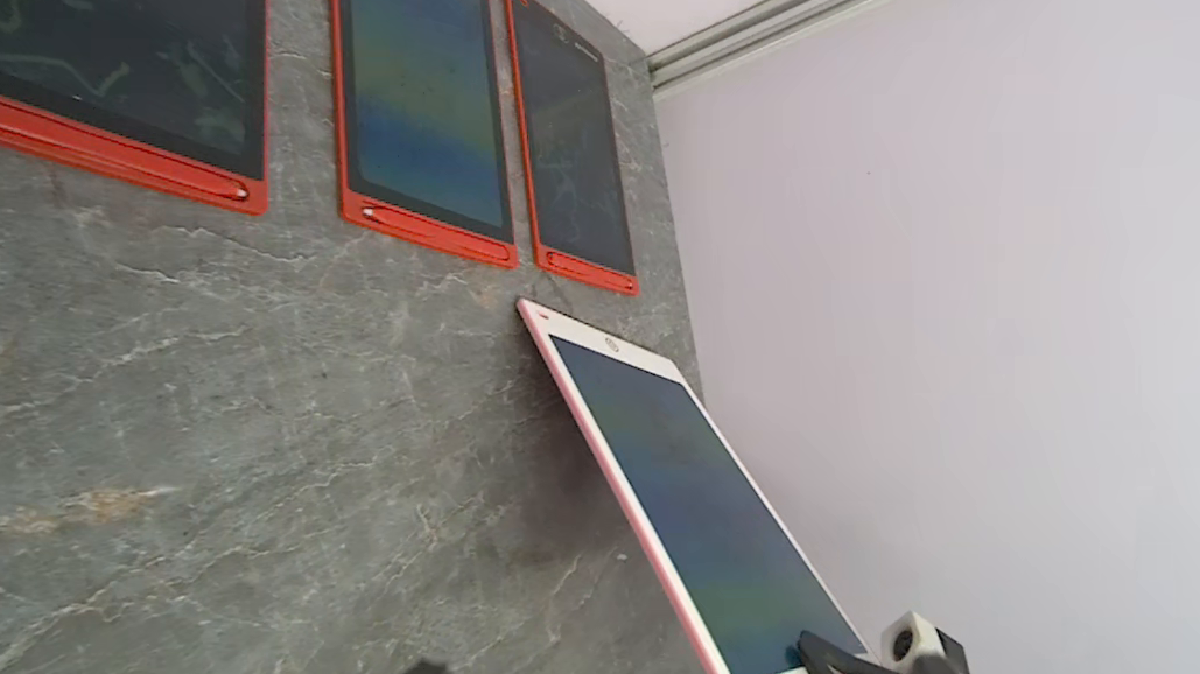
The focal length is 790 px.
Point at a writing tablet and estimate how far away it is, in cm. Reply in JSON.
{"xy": [576, 205], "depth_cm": 62.4}
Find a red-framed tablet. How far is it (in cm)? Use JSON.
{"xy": [63, 16], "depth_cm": 30.7}
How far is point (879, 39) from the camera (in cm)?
80.6
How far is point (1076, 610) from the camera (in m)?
0.650
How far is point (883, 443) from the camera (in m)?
0.740
